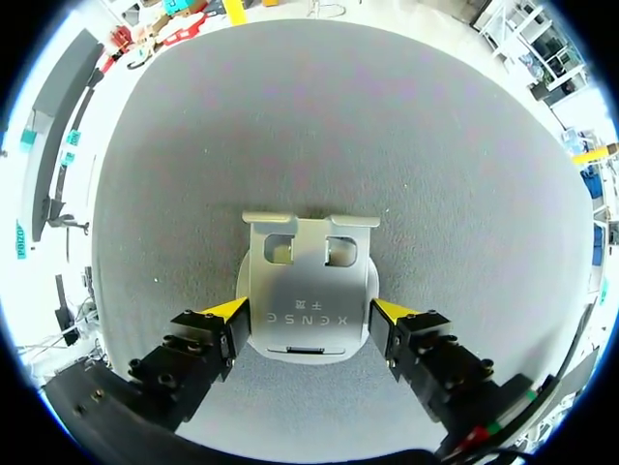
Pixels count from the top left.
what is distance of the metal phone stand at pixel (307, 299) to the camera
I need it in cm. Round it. 9 centimetres
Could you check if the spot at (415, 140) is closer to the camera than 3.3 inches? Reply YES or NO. NO
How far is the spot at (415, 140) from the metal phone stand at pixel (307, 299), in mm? 120 millimetres
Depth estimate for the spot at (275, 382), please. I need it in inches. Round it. 4 inches
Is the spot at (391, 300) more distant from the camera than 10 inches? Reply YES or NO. NO
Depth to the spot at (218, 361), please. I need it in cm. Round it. 6 centimetres
